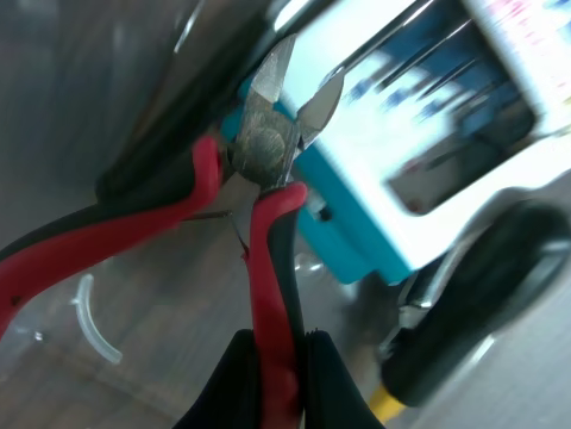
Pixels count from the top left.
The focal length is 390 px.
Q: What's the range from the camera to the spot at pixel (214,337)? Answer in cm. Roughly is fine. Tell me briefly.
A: 16 cm or so.
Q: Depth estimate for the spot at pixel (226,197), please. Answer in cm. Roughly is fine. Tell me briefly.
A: Somewhere near 14 cm.
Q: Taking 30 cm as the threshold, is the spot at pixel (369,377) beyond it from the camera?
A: No
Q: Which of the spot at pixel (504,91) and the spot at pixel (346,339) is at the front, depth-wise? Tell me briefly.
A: Closer: the spot at pixel (504,91)
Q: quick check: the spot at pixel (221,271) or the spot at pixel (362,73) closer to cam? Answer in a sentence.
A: The spot at pixel (362,73) is the nearer one.
